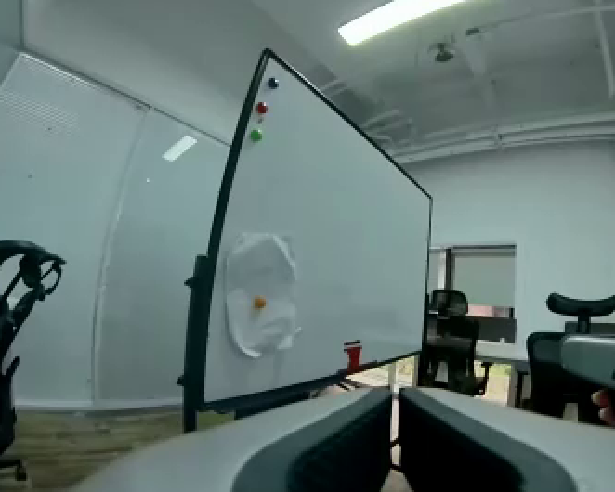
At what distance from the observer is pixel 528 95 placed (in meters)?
2.20

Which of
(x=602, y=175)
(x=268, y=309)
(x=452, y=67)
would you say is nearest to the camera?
(x=268, y=309)

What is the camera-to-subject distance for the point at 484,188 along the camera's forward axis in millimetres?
2602

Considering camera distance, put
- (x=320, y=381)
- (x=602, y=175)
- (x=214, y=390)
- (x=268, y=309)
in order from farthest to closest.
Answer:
(x=602, y=175) > (x=320, y=381) > (x=268, y=309) > (x=214, y=390)

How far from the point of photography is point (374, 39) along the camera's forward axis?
97.28 inches

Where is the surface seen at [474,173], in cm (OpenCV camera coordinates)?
(183.1, -84.6, 270.9)

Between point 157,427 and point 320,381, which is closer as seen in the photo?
point 320,381

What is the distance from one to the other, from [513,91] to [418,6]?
1.80m

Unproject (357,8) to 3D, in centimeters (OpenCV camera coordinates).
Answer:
(33.1, -227.3, 220.5)

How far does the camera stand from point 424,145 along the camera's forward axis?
114.67 inches

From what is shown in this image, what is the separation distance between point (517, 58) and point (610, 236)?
2.03m

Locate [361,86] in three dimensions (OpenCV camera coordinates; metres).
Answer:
(0.565, -1.953, 3.122)

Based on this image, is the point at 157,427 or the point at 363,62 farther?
the point at 363,62

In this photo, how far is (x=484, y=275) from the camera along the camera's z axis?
98.95 inches

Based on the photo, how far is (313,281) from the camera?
0.82 meters

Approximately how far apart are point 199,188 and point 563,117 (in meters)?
3.42

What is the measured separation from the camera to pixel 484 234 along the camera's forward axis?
99.55 inches

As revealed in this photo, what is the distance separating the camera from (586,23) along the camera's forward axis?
4.147 feet

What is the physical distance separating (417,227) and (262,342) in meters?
1.00

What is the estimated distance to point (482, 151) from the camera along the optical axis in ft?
8.77

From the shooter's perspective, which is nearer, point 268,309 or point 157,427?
point 268,309

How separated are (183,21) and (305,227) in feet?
9.02

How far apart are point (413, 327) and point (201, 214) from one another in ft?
6.79
